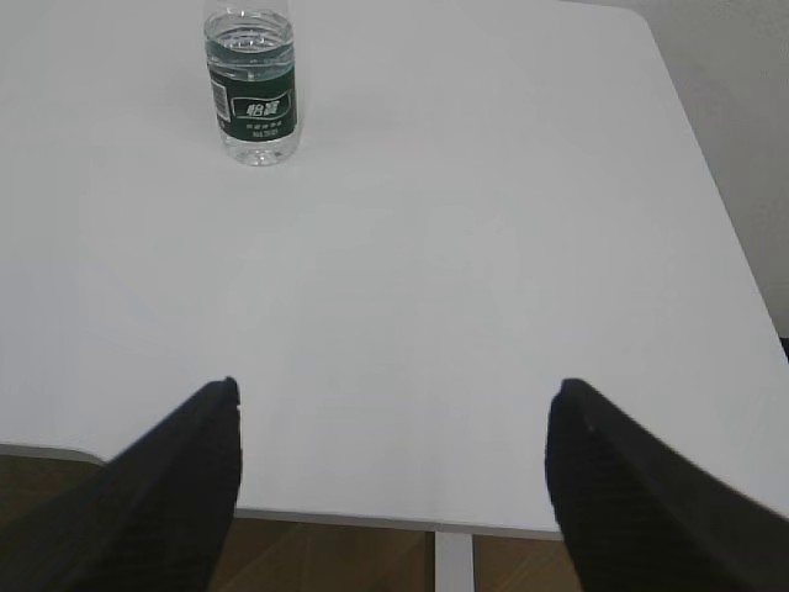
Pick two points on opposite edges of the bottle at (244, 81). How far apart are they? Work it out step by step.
Physical span ≈ 5.9 cm
Opposite edges: (211, 84), (293, 79)
Span in the image = √((293 − 211)² + (84 − 79)²) = 82 px
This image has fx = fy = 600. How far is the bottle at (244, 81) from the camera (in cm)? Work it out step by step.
Distance from the camera = focal length × physical span / span in the image = 600 × 5.9 / 82 = 43.2 cm
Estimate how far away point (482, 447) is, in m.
0.361
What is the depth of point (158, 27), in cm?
58.8
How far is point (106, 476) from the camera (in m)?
0.082
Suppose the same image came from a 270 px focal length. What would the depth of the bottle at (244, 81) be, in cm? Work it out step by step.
Distance from the camera = focal length × physical span / span in the image = 270 × 5.9 / 82 = 19.4 cm
